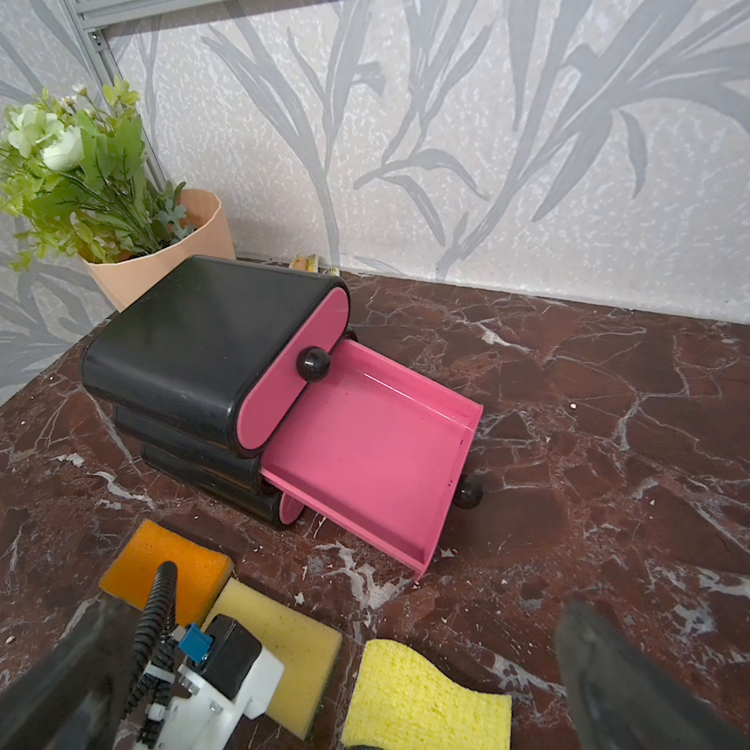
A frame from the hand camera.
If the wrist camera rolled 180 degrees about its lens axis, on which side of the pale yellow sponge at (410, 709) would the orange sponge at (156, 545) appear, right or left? Right
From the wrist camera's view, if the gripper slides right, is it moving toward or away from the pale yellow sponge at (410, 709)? Toward
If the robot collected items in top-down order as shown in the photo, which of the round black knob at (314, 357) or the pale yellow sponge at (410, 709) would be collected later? The pale yellow sponge
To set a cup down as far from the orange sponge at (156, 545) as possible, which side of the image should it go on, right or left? Right
